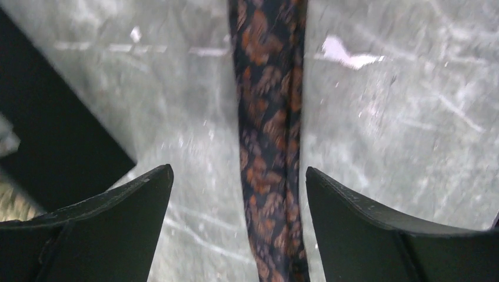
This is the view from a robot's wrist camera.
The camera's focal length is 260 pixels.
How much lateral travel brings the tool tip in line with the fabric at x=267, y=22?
1.6 cm to the right.
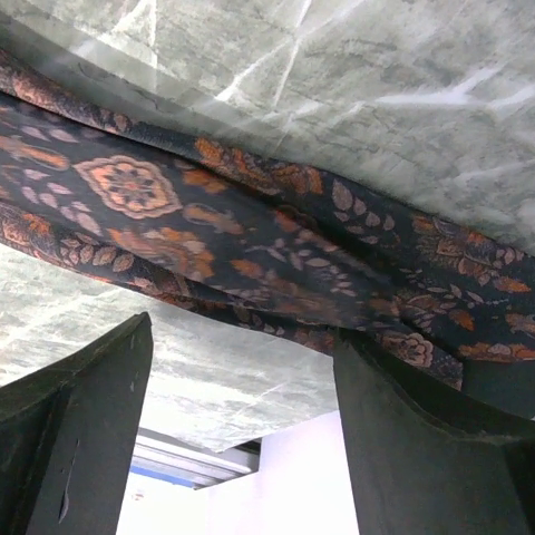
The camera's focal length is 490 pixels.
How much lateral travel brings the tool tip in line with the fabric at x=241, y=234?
0.2 cm to the right.
